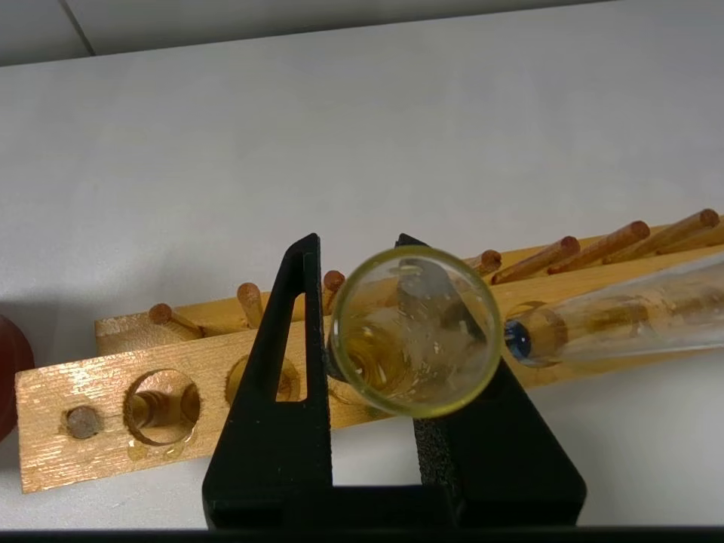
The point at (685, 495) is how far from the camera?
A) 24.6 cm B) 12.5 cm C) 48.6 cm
A
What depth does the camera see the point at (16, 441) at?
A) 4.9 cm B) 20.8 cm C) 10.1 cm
B
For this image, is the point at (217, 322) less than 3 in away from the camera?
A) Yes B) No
B
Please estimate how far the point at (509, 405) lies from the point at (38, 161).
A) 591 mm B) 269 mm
B
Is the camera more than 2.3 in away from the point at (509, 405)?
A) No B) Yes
B
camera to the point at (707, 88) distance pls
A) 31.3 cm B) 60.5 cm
A
